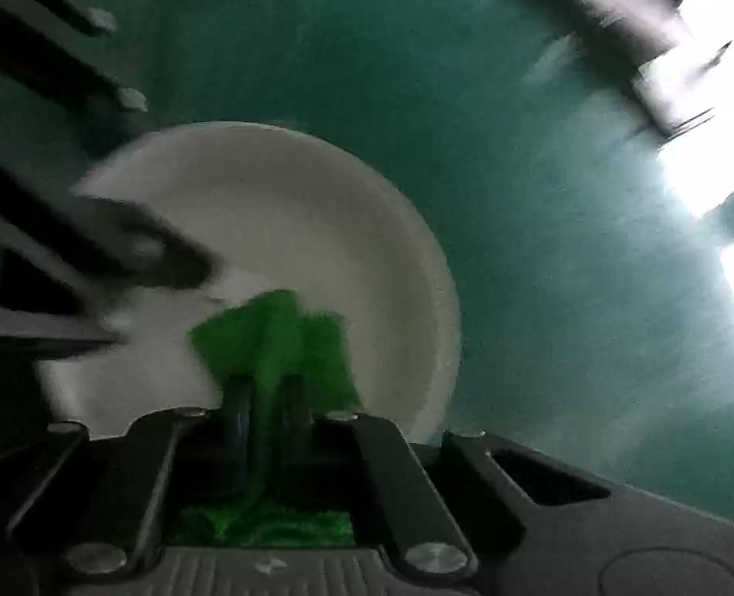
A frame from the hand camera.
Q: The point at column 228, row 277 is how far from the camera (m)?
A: 0.186 m.
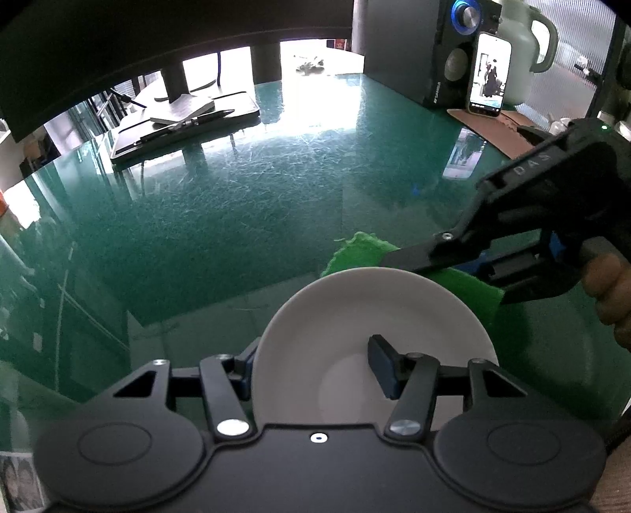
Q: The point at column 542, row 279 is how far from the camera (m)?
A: 0.149 m.
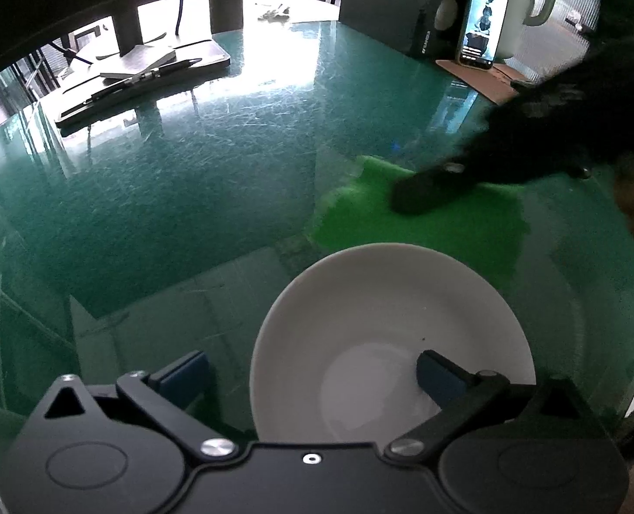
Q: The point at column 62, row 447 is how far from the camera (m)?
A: 0.045 m.
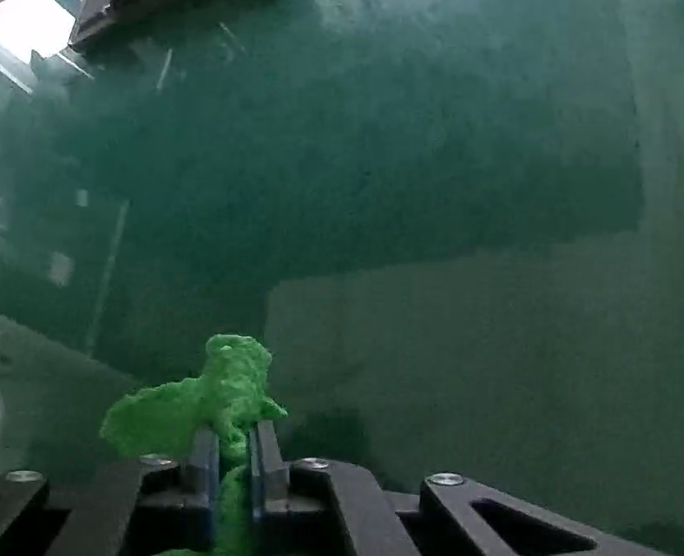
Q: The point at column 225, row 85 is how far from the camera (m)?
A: 0.293 m.
